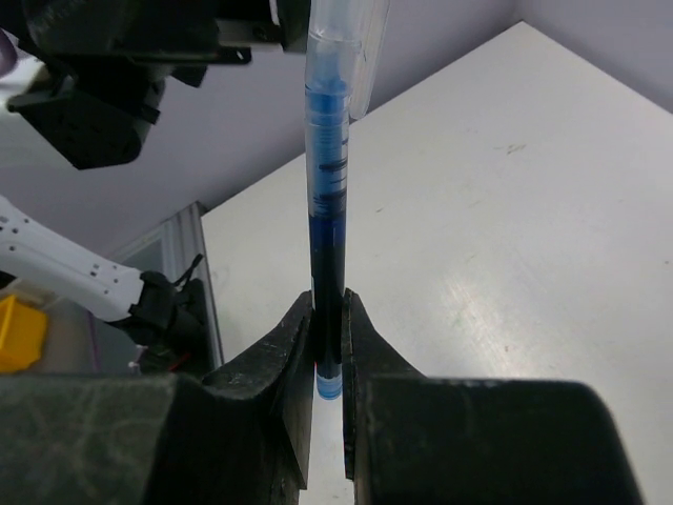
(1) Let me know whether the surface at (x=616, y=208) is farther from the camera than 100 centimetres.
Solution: No.
